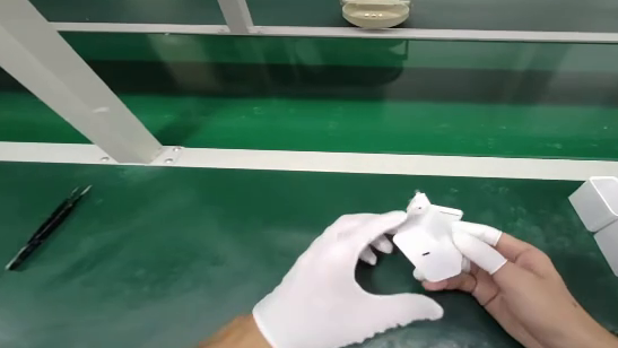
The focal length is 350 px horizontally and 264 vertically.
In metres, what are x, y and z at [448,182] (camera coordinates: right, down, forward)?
(0.170, 0.016, 0.423)

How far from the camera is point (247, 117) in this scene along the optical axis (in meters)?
0.555

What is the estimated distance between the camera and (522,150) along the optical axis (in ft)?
1.472

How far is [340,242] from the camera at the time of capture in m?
0.302

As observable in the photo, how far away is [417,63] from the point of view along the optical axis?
835 millimetres

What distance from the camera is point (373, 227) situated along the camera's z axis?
30.6 centimetres

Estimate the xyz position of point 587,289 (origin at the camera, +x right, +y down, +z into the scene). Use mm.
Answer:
(265, 145, 333)

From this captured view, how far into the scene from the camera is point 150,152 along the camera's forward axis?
1.682ft

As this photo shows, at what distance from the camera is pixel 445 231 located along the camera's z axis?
30.6cm

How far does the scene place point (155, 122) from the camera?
0.573 m

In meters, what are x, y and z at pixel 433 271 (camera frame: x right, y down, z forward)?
(0.101, 0.101, 0.295)

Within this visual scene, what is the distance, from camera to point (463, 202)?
404 mm
